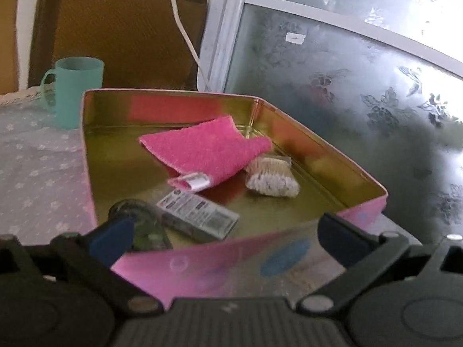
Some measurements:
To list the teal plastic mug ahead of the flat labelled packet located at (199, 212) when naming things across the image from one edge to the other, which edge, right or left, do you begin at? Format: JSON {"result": "left"}
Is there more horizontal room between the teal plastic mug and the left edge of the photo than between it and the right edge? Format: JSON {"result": "no"}
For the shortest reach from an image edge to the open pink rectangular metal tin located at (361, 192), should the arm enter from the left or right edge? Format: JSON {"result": "right"}
